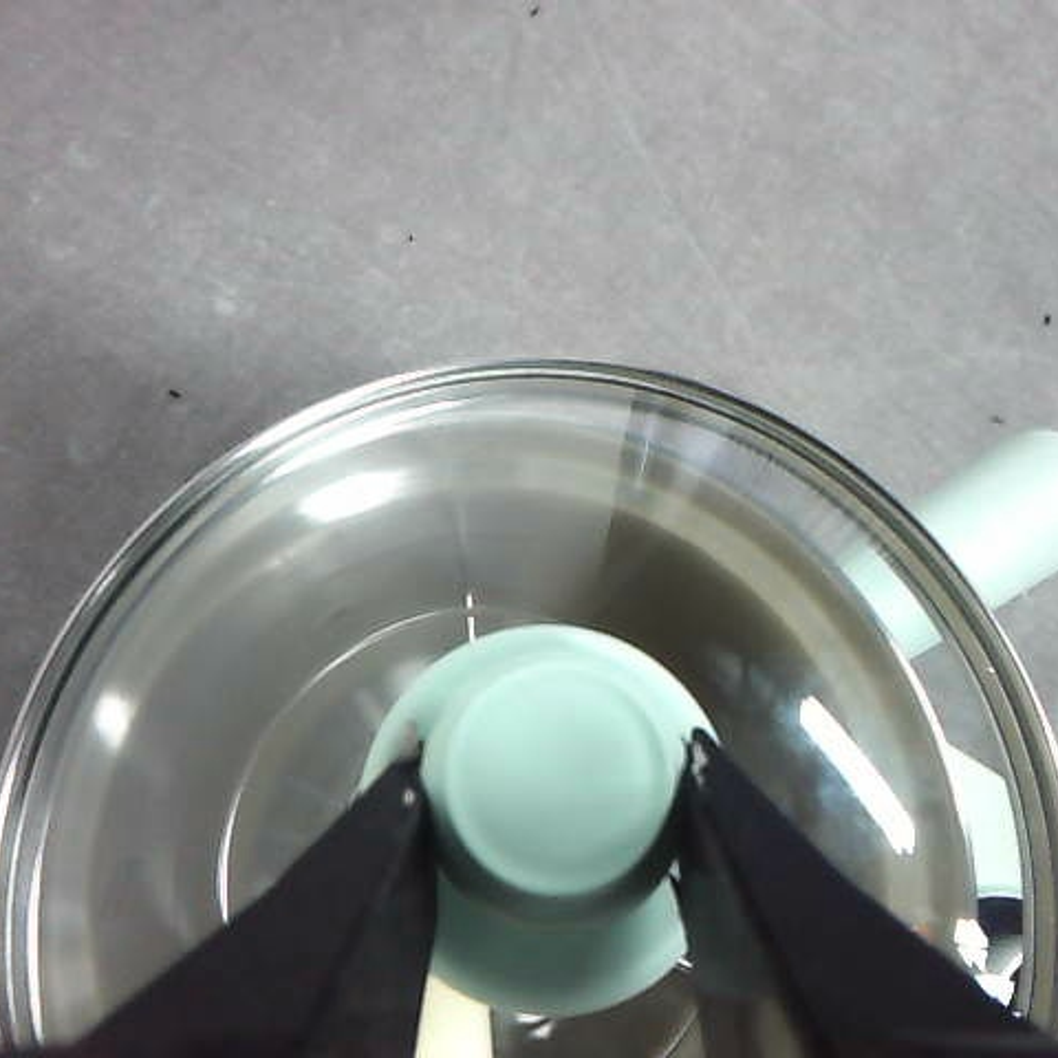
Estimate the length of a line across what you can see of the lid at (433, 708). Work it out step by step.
True span ≈ 15.4 cm
Edges: (25, 708), (1037, 708)
Apparent span = 1037 - 25 = 1012 px
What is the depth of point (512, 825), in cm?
10.5
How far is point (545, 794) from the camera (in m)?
0.11
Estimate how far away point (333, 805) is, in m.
0.18
